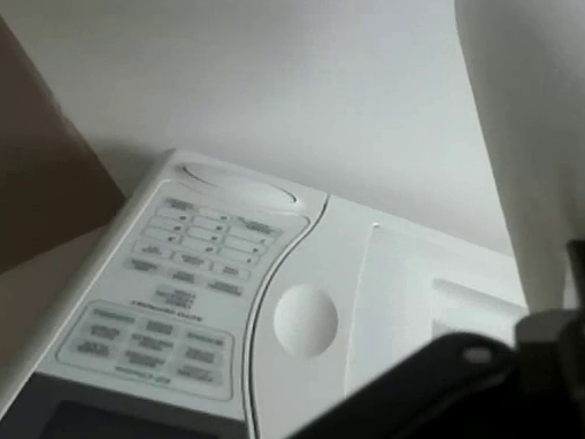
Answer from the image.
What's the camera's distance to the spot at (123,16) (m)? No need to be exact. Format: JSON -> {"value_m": 0.51}
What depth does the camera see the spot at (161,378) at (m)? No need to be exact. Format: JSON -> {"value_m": 0.34}
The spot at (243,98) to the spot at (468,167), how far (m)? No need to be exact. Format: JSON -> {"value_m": 0.14}
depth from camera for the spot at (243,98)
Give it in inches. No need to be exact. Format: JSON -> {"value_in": 21}
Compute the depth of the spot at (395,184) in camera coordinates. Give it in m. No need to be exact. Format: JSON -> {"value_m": 0.54}
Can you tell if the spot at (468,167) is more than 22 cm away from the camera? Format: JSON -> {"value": true}
